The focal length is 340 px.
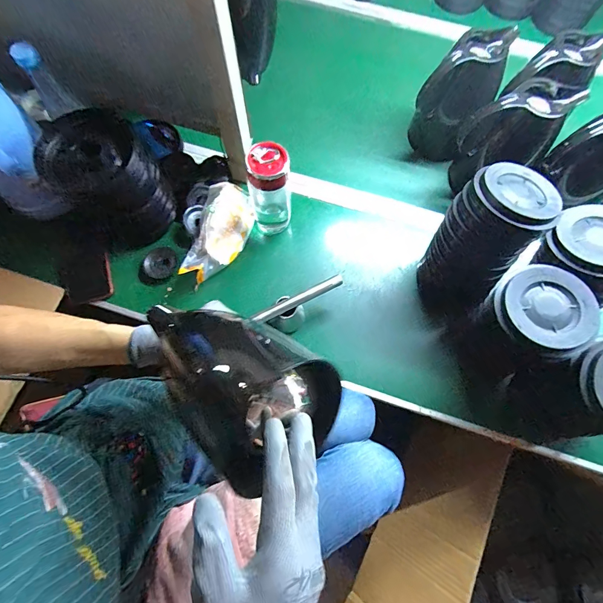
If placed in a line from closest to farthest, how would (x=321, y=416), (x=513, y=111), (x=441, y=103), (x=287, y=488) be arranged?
(x=287, y=488) < (x=321, y=416) < (x=513, y=111) < (x=441, y=103)

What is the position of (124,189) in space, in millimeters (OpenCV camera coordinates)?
(-290, -183, 561)

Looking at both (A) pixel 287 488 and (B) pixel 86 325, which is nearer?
(A) pixel 287 488

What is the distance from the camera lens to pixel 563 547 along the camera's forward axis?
0.66 metres

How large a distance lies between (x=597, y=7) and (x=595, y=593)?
4.125ft

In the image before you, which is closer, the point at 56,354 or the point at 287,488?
the point at 287,488

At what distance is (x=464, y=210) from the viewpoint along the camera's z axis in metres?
0.51

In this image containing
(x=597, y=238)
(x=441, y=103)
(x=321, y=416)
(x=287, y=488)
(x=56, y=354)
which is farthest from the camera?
(x=441, y=103)

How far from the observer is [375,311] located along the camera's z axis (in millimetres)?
626

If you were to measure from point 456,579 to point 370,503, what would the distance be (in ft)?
0.90

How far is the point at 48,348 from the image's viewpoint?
1.235 feet

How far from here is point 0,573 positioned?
22.3cm

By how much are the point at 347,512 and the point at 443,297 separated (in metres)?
0.37

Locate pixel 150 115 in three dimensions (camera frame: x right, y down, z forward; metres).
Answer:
(-0.280, -0.343, 0.634)

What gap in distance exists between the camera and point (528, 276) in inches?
17.70

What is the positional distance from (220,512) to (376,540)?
57.8 cm

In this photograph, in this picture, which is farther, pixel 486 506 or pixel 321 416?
pixel 486 506

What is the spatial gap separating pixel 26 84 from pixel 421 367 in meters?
0.93

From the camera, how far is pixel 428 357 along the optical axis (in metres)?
0.60

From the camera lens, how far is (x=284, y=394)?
0.32 m

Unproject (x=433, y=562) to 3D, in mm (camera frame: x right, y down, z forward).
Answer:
(224, 443, 582)

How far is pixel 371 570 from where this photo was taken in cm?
64.6
